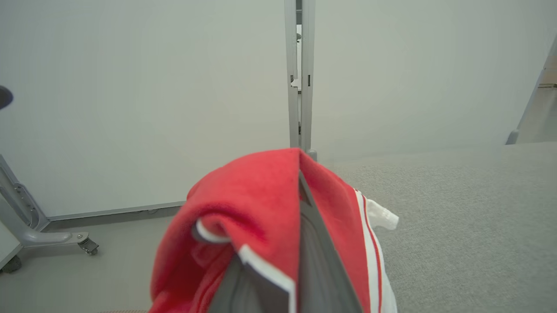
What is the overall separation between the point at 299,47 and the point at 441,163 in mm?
483

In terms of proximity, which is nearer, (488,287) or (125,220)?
(488,287)

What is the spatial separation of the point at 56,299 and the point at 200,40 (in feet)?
2.751

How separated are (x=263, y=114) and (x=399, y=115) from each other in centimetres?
49.2

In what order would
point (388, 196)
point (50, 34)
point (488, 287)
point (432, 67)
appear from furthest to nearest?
point (432, 67) → point (50, 34) → point (388, 196) → point (488, 287)

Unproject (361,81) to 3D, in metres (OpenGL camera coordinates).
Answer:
(0.274, 0.242, -0.693)

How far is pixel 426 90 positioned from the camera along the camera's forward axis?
73.2 cm

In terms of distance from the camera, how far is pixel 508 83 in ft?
2.489

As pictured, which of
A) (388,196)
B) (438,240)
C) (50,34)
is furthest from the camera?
(50,34)

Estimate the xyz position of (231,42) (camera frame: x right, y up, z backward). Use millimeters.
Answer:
(-132, 322, -599)

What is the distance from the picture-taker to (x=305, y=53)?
0.639 meters

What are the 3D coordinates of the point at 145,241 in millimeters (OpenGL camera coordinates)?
(-463, -300, -733)

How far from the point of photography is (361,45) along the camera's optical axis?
643 mm

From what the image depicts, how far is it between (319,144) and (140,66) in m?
0.609

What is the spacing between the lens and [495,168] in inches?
14.64

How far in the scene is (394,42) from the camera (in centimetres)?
65.0

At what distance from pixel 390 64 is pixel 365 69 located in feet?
0.278

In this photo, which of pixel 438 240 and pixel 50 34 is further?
pixel 50 34

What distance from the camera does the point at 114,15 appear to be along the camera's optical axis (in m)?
0.529

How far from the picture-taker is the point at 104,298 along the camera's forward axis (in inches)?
22.17

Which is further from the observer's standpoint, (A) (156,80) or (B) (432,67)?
(B) (432,67)

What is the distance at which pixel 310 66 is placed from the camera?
0.656 m

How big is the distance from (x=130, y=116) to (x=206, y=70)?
276 millimetres
